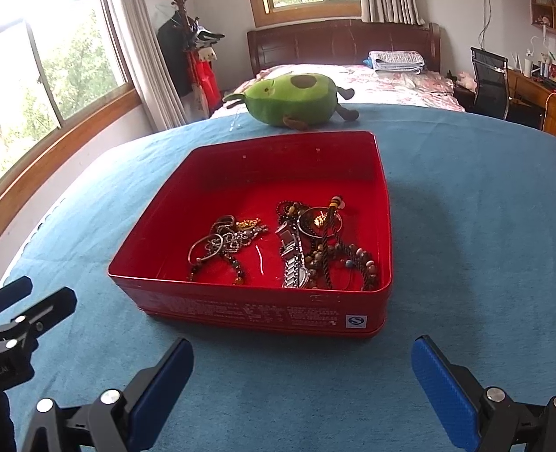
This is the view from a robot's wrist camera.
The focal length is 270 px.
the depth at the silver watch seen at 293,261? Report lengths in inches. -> 10 in or so.
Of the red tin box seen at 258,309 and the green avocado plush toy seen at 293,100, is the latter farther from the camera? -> Yes
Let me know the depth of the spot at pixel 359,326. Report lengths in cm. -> Around 18 cm.
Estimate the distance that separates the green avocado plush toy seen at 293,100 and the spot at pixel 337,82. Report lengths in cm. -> 170 cm or so.
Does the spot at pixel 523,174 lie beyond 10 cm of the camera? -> Yes
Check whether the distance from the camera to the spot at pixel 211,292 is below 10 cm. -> No
